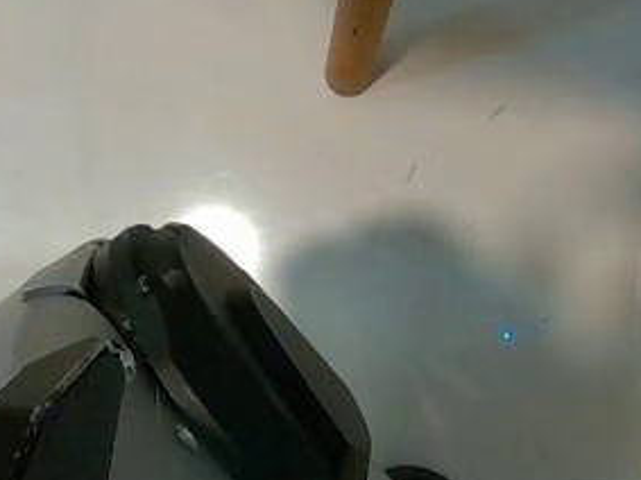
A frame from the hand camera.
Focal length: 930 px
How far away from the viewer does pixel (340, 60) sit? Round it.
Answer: About 0.47 m.
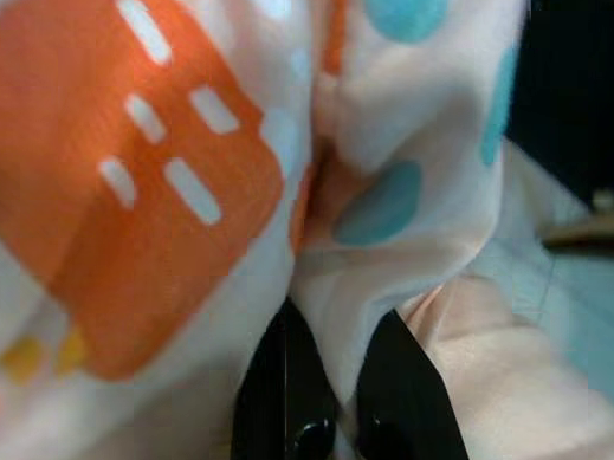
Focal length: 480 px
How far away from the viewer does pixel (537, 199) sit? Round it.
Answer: About 0.99 m.
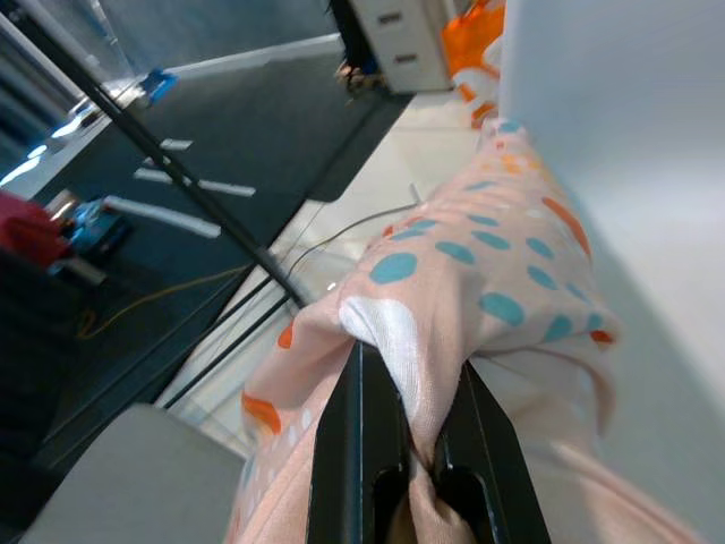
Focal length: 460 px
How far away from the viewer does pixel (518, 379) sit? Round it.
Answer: About 0.12 m.
